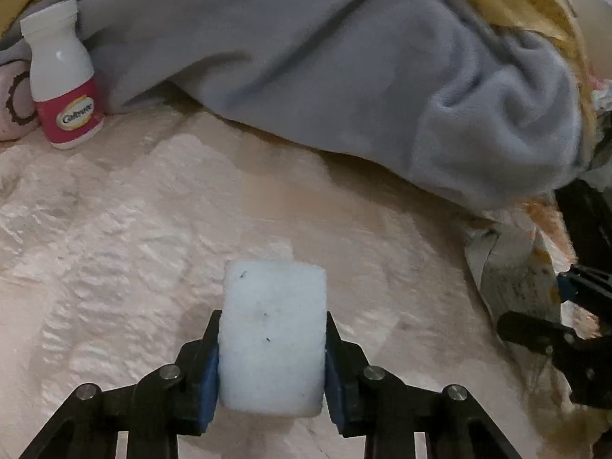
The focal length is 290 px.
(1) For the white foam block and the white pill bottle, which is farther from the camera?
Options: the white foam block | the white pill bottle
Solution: the white pill bottle
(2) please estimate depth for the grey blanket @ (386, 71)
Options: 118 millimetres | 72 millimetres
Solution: 118 millimetres
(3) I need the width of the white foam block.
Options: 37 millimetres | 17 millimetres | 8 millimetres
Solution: 37 millimetres
